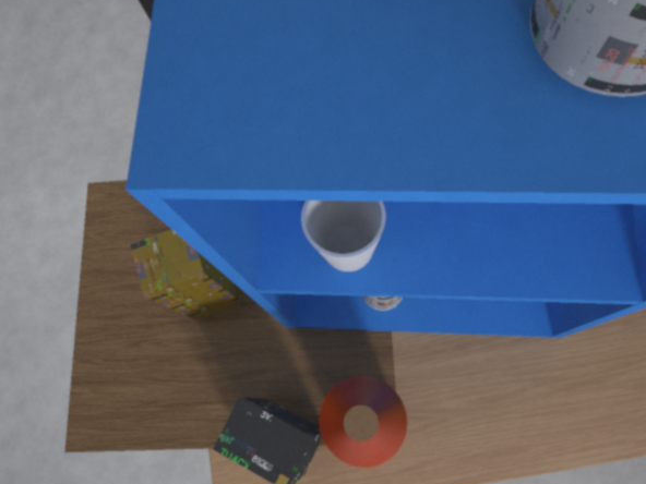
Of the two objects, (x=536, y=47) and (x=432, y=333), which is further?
(x=432, y=333)

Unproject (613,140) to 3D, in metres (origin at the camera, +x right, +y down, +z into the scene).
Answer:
(0.143, -0.050, 0.274)

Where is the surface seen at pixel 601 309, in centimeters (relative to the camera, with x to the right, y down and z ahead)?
(30.2, 7.3, 60.4)

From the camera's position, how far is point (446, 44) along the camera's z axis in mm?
298

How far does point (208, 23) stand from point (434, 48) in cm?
12.8

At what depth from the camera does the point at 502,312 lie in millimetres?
784

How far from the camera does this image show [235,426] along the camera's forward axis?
24.80 inches

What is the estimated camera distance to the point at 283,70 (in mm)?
303

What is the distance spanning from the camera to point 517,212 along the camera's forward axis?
54.6cm

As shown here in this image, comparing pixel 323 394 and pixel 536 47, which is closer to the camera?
pixel 536 47

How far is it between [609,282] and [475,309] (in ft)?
0.92

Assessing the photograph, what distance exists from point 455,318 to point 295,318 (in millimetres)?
230

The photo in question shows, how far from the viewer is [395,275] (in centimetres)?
53.9

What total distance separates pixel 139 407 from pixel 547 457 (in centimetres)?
57.5

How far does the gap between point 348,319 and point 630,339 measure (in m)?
0.39

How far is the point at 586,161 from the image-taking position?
0.27 meters

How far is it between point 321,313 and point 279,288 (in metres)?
0.27

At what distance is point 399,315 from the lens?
2.610ft

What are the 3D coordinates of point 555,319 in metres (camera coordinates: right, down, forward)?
(0.317, 0.106, 0.756)

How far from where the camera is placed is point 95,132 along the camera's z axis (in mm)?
1697
